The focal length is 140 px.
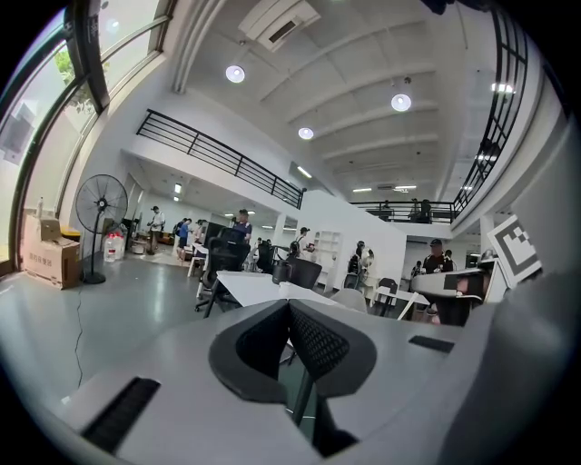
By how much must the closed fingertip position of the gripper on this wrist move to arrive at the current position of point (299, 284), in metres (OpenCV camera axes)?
(0.100, 0.442, 1.156)

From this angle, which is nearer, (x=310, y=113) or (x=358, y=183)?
(x=310, y=113)

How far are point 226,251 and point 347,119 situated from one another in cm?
626.8

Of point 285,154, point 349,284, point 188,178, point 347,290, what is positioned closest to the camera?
point 347,290

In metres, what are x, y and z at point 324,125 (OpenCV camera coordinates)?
(1.566, -4.609, 4.863)

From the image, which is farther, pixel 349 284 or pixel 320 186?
pixel 320 186

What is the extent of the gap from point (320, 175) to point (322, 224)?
348.7 cm

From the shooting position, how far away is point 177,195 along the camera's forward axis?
4.917 metres

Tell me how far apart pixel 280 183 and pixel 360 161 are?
4.468 meters

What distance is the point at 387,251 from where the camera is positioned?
3.270 metres

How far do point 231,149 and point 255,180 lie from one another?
4.081 feet

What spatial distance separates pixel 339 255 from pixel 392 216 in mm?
2865

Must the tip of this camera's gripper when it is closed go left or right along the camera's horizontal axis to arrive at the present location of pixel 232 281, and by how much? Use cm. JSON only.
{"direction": "left", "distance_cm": 42.9}

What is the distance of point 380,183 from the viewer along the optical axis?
6867mm

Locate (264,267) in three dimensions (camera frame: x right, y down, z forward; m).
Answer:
(-0.680, 1.000, 3.897)

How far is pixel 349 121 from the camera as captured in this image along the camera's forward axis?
4257 mm

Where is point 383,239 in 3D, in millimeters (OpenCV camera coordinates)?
(2701, 169, 3405)

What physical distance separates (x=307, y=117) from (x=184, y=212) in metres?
6.744

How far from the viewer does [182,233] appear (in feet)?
13.674

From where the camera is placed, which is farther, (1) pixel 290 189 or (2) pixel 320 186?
(2) pixel 320 186

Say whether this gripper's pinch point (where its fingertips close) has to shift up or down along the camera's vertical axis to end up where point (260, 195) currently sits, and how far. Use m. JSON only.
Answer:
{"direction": "up", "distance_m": 1.317}

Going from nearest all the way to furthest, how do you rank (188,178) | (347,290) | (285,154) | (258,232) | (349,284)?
(347,290)
(349,284)
(188,178)
(285,154)
(258,232)

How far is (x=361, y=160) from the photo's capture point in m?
5.945

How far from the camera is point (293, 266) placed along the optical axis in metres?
1.438

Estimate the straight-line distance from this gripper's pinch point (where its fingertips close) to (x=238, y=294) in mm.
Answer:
774

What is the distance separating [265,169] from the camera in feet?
15.037

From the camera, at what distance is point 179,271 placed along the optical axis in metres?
2.735
